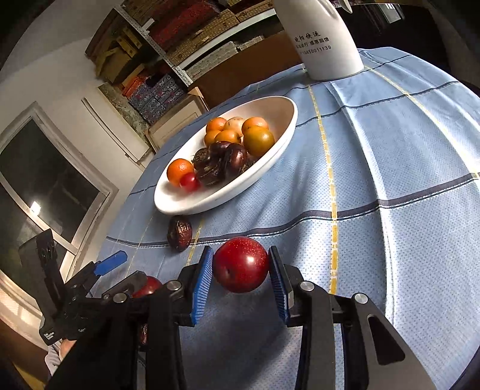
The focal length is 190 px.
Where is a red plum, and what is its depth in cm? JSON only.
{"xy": [240, 264], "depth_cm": 10.2}
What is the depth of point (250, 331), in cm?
11.0
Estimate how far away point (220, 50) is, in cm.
89.3
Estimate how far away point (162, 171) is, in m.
0.48
